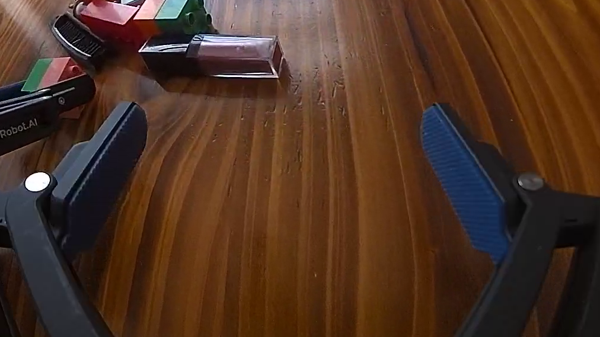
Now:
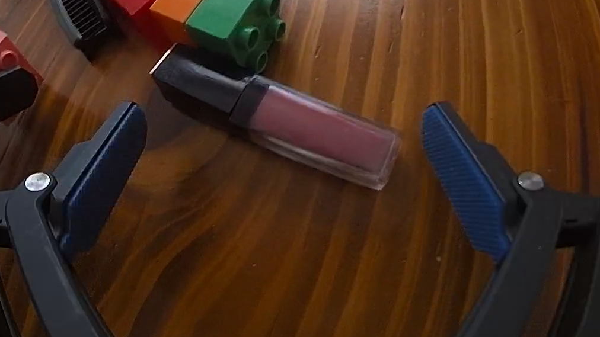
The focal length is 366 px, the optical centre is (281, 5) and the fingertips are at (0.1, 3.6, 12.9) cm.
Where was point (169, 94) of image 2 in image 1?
[151, 64]
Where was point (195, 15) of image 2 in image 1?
[159, 14]
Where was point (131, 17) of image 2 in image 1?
[122, 30]
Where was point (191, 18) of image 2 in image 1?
[157, 15]
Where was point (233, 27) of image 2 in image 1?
[180, 11]
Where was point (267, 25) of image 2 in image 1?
[198, 14]
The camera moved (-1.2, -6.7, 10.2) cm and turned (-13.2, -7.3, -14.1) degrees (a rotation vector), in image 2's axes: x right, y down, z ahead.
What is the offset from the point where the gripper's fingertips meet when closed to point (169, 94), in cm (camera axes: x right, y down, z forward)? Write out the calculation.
Match in image 1: (151, 64)
Lens distortion: small
Corrected for the turn = (151, 64) rotated by (13.2, 7.3, 14.1) degrees = (202, -47)
Parallax in y = -47 − 94 = -141 px
Pixels from centre = -47 − 5 = -52 px
Depth = (focal length × move down − pixels from centre × move ahead) / parallax = (366 × (-6.7) − (-52) × 10.2) / (-141) = (-2452.2 − (-530.4)) / (-141) = -1921.8 / (-141) = 13.6 cm
Right of the camera ≈ -4.4 cm
Down from the camera ≈ 3.5 cm
From the fingertips = (right, down, depth) − fingertips = (-4.4, 3.5, 13.6) − (0.1, 3.6, 12.9) = (-4.5, -0.1, 0.7) cm
Between the fingers? maybe
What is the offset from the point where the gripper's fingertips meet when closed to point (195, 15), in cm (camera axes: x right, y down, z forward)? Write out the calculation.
Match in image 1: (159, 14)
Lens distortion: small
Corrected for the turn = (159, 14) rotated by (13.2, 7.3, 14.1) degrees = (218, -94)
Parallax in y = -94 − 15 = -109 px
Pixels from centre = -94 − 5 = -99 px
Depth = (focal length × move down − pixels from centre × move ahead) / parallax = (366 × (-6.7) − (-99) × 10.2) / (-109) = (-2452.2 − (-1009.8)) / (-109) = -1442.4 / (-109) = 13.2 cm
Right of the camera = (x − centre x) × depth / focal length = (195 − 281) × 13.2 / 366 = -3.1 cm
Down from the camera = (y − centre y) × depth / focal length = (15 − 5) × 13.2 / 366 = 0.4 cm
From the fingertips = (right, down, depth) − fingertips = (-3.1, 0.4, 13.2) − (0.1, 3.6, 12.9) = (-3.2, -3.2, 0.3) cm
Between the fingers? no
